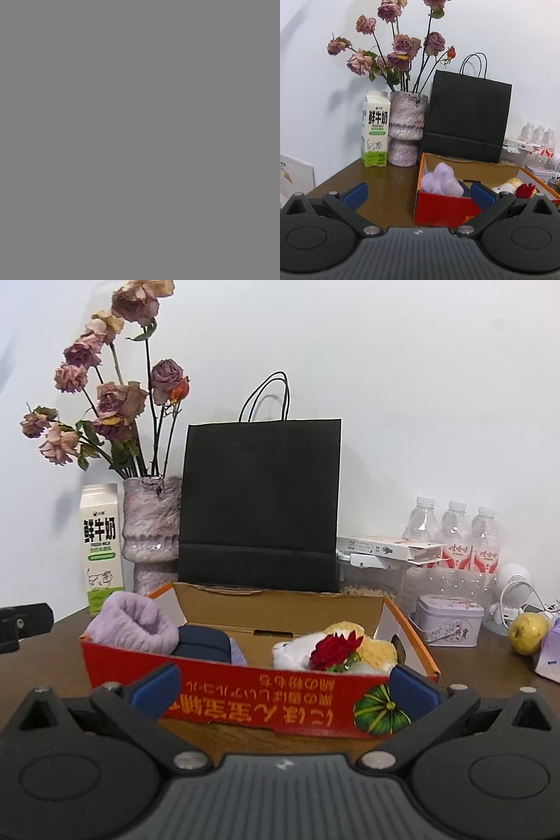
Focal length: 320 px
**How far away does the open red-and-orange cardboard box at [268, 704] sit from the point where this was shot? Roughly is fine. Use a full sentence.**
The scene depth at the open red-and-orange cardboard box at [268, 704] is 24 centimetres.

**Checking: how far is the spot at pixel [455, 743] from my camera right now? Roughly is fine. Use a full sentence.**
The estimated depth of the spot at pixel [455, 743] from the camera is 5 centimetres.

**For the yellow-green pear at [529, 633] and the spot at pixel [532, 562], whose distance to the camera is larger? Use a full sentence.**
Of the yellow-green pear at [529, 633] and the spot at pixel [532, 562], the one with the larger depth is the spot at pixel [532, 562].

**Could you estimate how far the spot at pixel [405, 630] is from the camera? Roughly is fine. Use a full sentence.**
The distance from the camera to the spot at pixel [405, 630] is 33 centimetres.

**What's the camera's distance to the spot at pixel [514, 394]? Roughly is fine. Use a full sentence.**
The spot at pixel [514, 394] is at a depth of 46 centimetres.

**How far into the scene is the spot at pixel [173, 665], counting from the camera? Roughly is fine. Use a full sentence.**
From the viewpoint of this photo, the spot at pixel [173, 665] is 12 centimetres away.

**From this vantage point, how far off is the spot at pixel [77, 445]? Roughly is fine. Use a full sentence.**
In camera coordinates, the spot at pixel [77, 445] has a depth of 45 centimetres.

